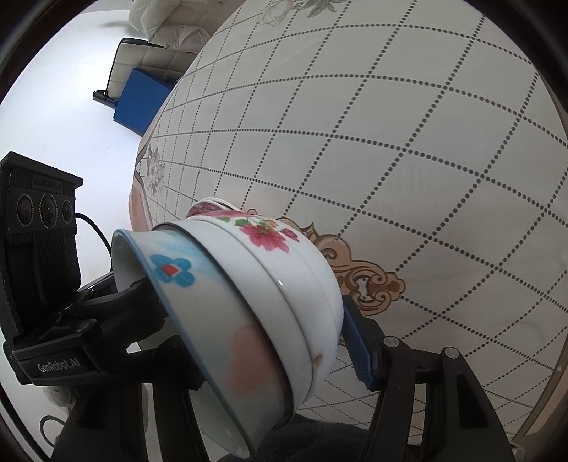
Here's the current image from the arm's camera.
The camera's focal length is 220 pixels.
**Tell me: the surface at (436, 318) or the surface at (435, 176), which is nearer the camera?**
surface at (435, 176)

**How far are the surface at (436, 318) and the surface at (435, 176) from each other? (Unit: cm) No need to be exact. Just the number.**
11

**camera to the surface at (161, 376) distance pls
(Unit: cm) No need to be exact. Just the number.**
6

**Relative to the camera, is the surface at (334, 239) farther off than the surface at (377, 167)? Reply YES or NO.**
YES

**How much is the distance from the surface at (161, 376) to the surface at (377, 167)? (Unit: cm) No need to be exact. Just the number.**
17

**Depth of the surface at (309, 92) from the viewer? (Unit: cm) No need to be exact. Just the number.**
16

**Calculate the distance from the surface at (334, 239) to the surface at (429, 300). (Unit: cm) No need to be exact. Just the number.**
10

